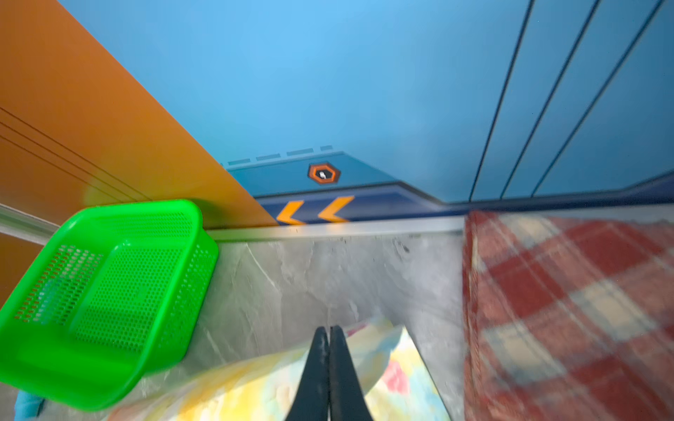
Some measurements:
ok so the spot at pixel [496, 400] and the spot at pixel [365, 271], which one is further away from the camera in this shot
(A) the spot at pixel [365, 271]
(B) the spot at pixel [496, 400]

(A)

For this image, is the camera closer to the spot at pixel [583, 259] or not, when compared with the spot at pixel [593, 392]?
(A) No
(B) Yes

(A)

Does the spot at pixel [549, 324] or the spot at pixel [48, 137] sit farther from the camera?
(A) the spot at pixel [549, 324]
(B) the spot at pixel [48, 137]

(B)

How far back from the lens is the spot at pixel [352, 316]?
(A) 165 millimetres
(B) 324 millimetres
(C) 636 millimetres

(B)

